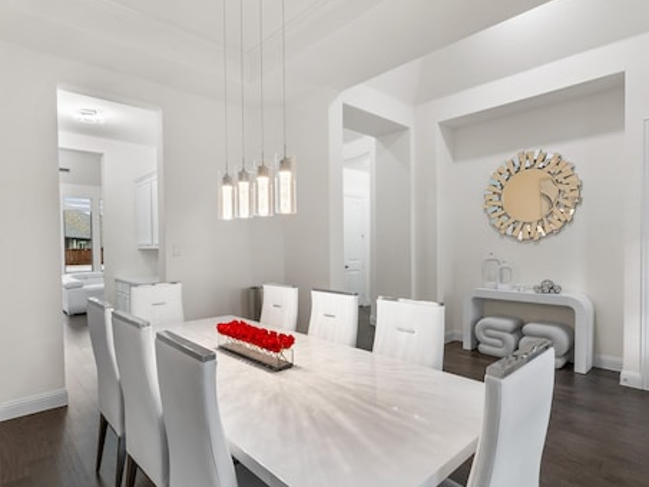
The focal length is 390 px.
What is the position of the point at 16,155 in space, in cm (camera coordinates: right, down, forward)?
(-225, -64, 291)

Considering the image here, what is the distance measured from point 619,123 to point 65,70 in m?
4.82

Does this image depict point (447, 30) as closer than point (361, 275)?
Yes

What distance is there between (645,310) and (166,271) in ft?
13.8

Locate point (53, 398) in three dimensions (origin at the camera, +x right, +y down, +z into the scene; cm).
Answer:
(-206, 119, 297)

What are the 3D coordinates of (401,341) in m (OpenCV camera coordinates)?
(0.44, 0.56, 2.18)

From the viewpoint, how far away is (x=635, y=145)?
3.22 metres

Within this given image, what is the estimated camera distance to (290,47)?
126 inches

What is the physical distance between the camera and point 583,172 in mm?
3822

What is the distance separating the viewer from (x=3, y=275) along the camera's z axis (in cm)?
284

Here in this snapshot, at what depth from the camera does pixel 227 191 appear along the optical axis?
2.24 metres

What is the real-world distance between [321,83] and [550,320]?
3332 mm

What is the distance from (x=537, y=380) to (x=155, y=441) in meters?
1.35

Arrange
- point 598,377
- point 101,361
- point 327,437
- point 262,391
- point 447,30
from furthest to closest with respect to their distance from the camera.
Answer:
point 598,377 → point 447,30 → point 101,361 → point 262,391 → point 327,437

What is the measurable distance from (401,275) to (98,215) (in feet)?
18.8

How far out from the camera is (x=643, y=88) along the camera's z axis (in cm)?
318

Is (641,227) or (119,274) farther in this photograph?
(119,274)

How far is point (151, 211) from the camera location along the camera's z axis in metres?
5.75

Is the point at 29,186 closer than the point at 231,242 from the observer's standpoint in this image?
Yes

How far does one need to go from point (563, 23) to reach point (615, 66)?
596mm

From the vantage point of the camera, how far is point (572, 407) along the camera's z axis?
283 centimetres

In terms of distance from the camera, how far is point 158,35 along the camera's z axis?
3.11 m

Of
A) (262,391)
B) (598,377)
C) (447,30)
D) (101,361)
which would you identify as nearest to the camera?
(262,391)
